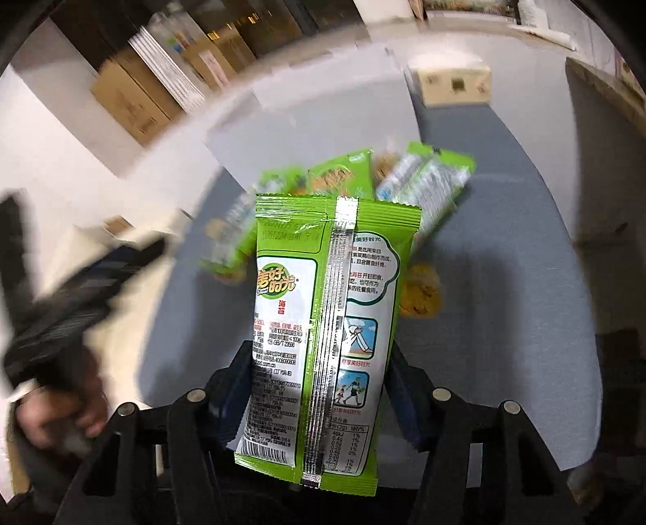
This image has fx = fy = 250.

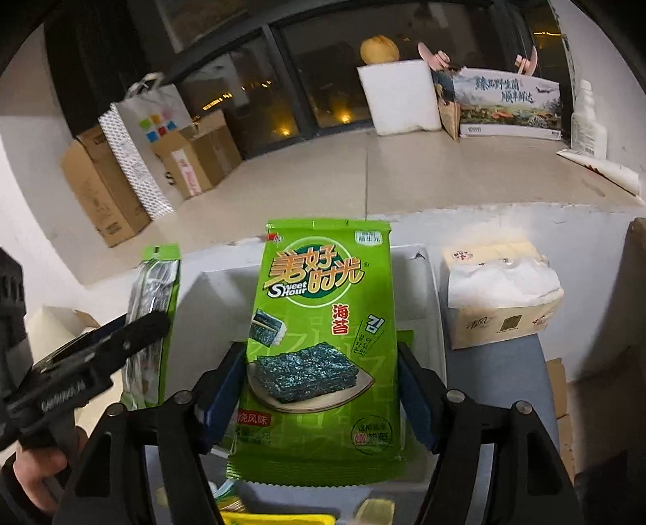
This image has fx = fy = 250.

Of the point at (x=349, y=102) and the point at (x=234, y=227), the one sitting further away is the point at (x=349, y=102).
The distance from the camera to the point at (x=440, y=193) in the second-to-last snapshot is 219 mm.
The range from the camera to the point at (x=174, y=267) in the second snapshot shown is 160 mm.
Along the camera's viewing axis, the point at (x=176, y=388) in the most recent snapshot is 238 mm out.
